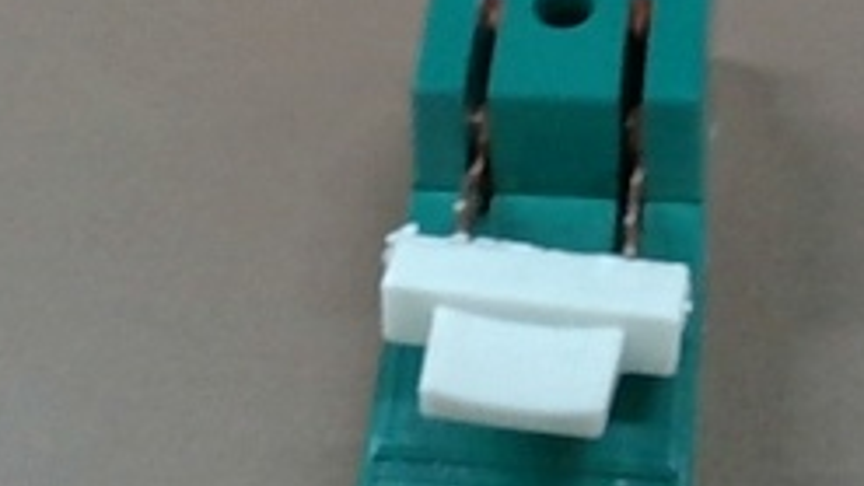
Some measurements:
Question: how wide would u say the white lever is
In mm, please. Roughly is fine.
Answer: 23

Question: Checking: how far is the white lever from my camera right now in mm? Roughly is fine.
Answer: 167

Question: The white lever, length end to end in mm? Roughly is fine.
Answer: 37

